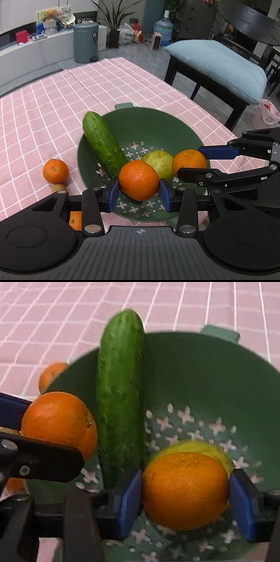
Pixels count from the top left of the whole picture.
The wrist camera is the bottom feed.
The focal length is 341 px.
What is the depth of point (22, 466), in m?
0.12
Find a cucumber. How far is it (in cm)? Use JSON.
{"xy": [122, 399], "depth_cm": 23.6}
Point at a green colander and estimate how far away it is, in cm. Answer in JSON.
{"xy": [260, 408], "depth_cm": 26.7}
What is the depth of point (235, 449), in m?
0.29
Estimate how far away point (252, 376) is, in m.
0.26
